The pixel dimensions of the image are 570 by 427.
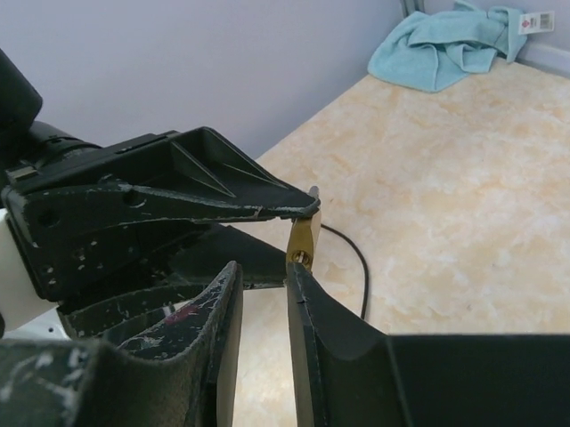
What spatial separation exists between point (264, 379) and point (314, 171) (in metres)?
0.358

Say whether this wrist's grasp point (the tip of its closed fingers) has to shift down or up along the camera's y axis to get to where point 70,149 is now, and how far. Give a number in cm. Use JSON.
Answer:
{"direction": "up", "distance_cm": 5.8}

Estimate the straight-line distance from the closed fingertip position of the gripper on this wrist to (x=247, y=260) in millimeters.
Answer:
57

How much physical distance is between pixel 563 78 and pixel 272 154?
0.492 m

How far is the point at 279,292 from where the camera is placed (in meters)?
0.572

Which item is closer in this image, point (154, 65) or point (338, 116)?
point (154, 65)

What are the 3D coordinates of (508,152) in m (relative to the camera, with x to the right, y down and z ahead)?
(0.319, -0.087, 0.553)

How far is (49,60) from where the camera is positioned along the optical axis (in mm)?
562

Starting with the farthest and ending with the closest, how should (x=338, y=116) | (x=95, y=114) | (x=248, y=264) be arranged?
1. (x=338, y=116)
2. (x=95, y=114)
3. (x=248, y=264)

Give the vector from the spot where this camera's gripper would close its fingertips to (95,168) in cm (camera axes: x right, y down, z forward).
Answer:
(-7.5, -4.1, 1.6)

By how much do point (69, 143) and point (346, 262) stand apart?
1.351 feet

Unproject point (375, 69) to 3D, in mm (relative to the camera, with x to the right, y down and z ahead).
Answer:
(181, -288, 776)

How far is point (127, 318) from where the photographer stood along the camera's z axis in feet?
0.625

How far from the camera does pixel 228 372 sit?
0.350 ft

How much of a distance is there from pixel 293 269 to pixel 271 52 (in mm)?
670

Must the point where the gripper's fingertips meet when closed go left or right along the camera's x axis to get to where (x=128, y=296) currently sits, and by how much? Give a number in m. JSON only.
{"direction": "left", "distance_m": 0.069}

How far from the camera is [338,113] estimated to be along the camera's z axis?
75.8 centimetres

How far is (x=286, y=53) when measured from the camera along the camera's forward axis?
2.420ft

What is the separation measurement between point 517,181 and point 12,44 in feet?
2.379

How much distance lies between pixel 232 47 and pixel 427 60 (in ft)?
1.166

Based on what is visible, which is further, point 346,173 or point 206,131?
point 346,173

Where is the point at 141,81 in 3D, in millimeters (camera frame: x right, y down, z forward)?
(-241, -222, 640)

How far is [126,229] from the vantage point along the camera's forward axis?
191 millimetres

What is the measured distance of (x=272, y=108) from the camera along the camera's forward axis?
0.789 meters

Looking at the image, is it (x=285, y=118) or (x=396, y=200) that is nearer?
(x=396, y=200)

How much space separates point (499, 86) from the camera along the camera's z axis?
2.067ft

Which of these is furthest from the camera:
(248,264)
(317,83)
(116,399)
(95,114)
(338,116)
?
(317,83)
